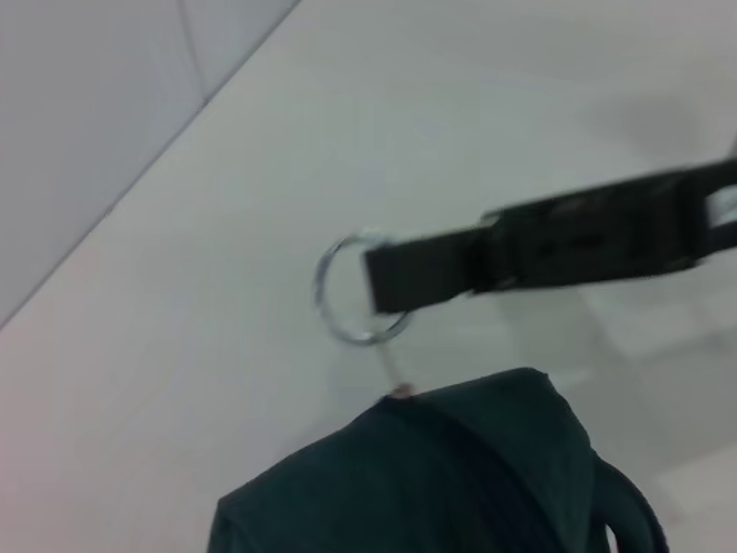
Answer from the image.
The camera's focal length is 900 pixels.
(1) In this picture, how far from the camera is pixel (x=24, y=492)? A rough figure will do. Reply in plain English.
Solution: Pixel (x=24, y=492) is at a depth of 17 in.
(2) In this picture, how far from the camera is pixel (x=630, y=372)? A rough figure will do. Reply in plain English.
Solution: Pixel (x=630, y=372) is at a depth of 19 in.
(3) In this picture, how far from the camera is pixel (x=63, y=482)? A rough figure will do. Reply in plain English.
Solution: Pixel (x=63, y=482) is at a depth of 18 in.
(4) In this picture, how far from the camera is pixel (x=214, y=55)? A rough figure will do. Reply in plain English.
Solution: Pixel (x=214, y=55) is at a depth of 24 in.
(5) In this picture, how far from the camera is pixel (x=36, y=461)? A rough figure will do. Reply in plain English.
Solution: Pixel (x=36, y=461) is at a depth of 18 in.
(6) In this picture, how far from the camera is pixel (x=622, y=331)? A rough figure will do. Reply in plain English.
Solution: Pixel (x=622, y=331) is at a depth of 19 in.
